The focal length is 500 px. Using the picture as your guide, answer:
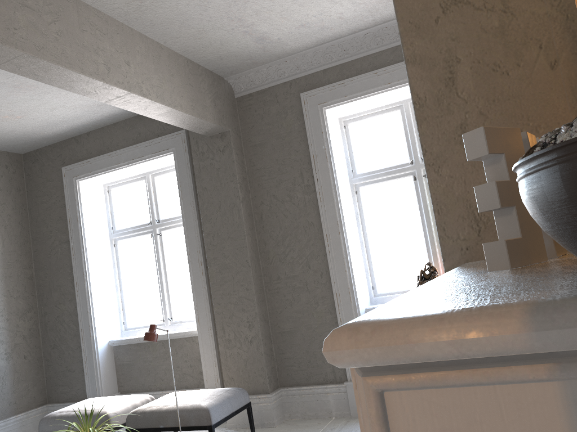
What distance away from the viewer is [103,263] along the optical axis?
586 cm

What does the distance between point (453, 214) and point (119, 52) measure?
3.30 metres

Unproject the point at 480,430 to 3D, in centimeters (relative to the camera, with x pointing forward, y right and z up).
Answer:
(23, 8, -10)

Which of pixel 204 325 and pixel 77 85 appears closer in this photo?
pixel 77 85

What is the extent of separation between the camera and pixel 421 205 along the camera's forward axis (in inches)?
182

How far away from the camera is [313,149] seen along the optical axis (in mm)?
4615

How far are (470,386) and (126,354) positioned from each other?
6.04 metres

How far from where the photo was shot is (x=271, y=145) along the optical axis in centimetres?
482

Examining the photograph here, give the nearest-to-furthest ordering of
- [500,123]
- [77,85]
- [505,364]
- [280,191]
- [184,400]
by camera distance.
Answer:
[505,364] < [500,123] < [77,85] < [184,400] < [280,191]

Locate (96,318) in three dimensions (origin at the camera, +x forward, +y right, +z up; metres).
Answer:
(5.61, -2.40, -1.16)

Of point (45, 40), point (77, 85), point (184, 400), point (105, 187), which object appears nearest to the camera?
point (45, 40)

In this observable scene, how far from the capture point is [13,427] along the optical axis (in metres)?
5.37

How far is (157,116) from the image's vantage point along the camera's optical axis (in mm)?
4102

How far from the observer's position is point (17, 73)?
3004 mm

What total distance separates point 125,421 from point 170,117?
249 cm

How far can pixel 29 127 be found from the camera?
209 inches

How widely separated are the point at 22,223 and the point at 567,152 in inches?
264

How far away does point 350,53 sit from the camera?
178 inches

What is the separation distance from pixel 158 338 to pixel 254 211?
187 cm

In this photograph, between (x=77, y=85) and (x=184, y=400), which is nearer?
(x=77, y=85)

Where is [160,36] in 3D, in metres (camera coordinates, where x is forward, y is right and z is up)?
(3.88, -1.16, 1.40)

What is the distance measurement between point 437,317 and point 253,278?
4.48 meters
